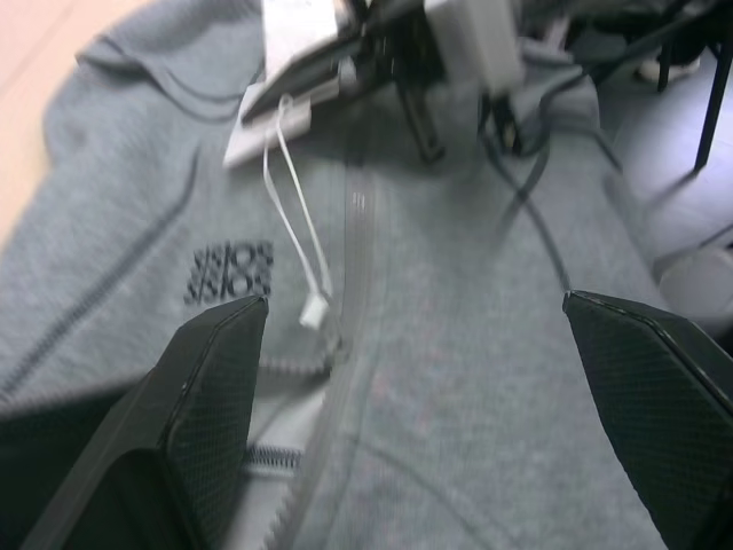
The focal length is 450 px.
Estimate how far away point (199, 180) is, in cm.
21.9
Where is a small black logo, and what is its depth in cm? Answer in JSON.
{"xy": [229, 272], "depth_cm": 18.3}
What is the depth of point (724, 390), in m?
0.06
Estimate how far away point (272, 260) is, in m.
0.19
